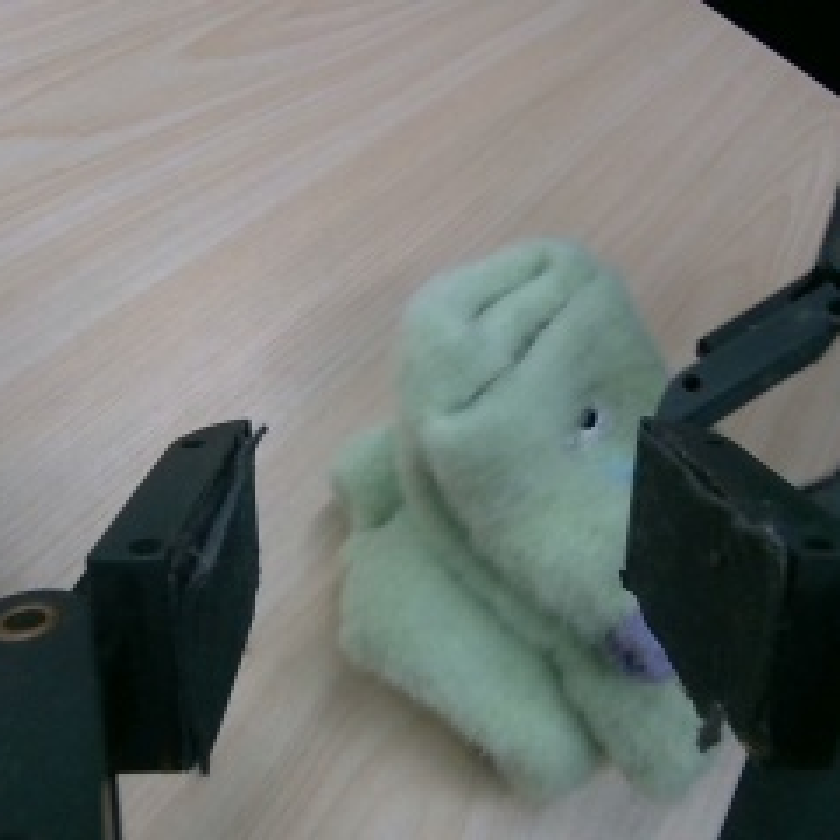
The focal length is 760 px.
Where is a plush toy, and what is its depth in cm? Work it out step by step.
Position in the image: (495, 621)
Endpoints: (475, 262), (533, 795)
Size in the image = sqrt((533 - 475)**2 + (795 - 262)**2) = 536 px
Actual size ~ 10.8 cm
Distance = focal length * actual size / size in the image = 760 * 10.8 / 536 = 15.3 cm
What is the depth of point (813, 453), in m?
0.24
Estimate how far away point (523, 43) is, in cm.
32.4
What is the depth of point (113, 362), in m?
0.19
